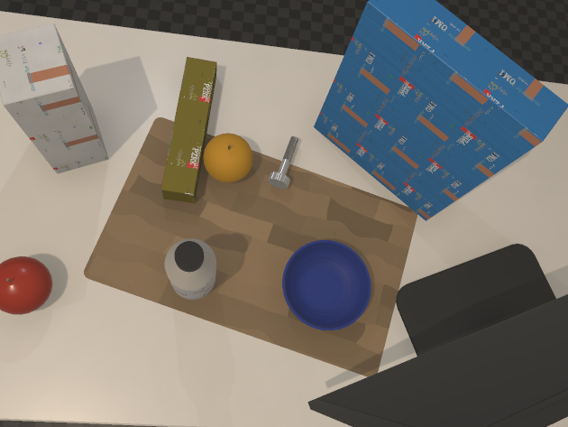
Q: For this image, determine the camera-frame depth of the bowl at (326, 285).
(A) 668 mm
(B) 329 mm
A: A
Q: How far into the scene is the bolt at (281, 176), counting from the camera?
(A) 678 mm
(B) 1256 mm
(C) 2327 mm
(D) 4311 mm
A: A
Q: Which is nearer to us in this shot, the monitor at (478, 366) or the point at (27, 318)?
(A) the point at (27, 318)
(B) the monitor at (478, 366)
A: B
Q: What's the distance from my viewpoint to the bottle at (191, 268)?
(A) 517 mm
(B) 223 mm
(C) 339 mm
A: A
